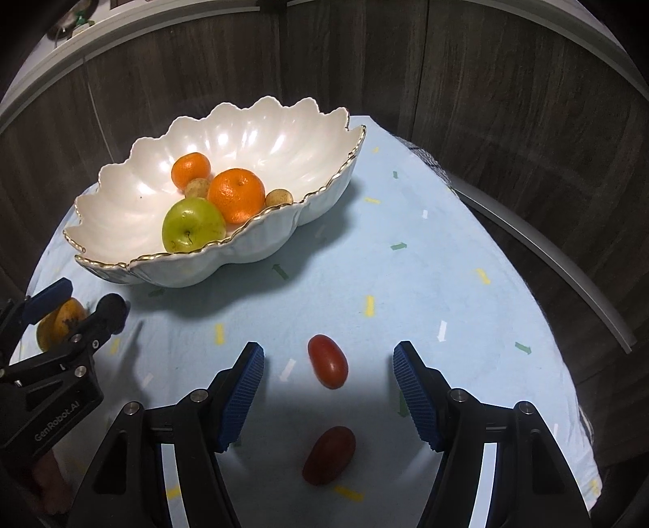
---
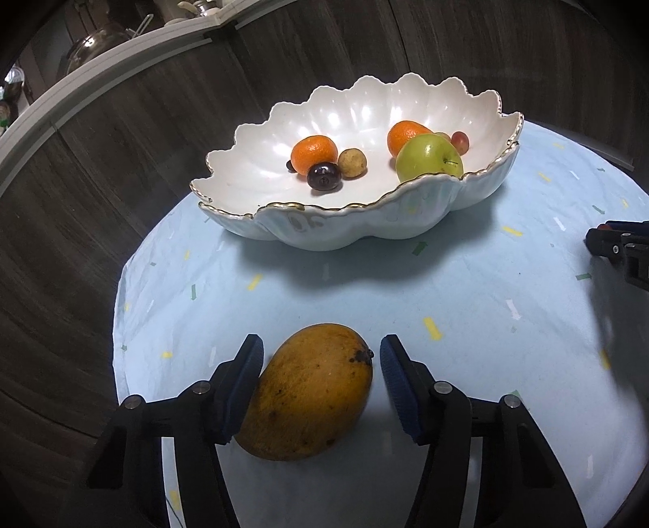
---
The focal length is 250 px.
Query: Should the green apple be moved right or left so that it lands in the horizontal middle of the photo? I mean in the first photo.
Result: Right
